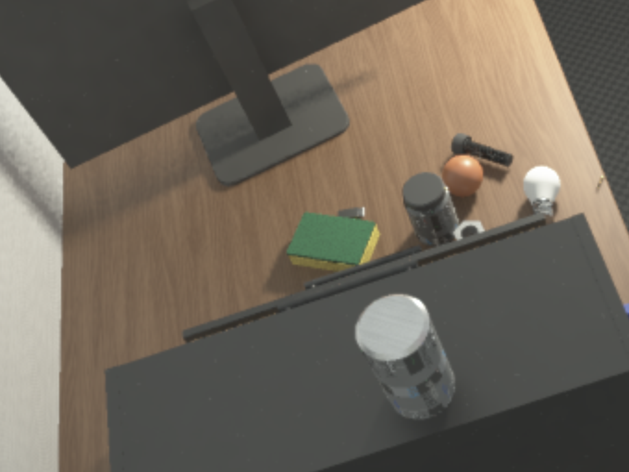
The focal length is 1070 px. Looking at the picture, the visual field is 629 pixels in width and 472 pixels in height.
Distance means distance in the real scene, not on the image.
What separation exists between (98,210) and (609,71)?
1582mm

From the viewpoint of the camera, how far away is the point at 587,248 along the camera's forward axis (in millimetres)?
1049

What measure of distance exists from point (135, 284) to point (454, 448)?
0.689m

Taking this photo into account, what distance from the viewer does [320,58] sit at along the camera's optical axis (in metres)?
1.732

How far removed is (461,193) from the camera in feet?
4.768

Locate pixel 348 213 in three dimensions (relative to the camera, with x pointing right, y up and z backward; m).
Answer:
(0.049, 0.031, -1.516)

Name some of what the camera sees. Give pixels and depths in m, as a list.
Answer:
- can (406,356): 0.905 m
- ball (463,176): 1.439 m
- bulb (542,191): 1.396 m

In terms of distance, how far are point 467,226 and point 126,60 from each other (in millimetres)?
520

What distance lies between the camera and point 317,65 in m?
1.710

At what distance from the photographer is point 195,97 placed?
5.195 ft

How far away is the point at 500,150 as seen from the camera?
1479 millimetres

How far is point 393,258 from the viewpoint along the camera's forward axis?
1390mm

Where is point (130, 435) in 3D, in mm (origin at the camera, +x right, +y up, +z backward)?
(-182, -199, -1088)

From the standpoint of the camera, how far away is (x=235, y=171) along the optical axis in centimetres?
162.8

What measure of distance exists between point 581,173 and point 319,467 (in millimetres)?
646
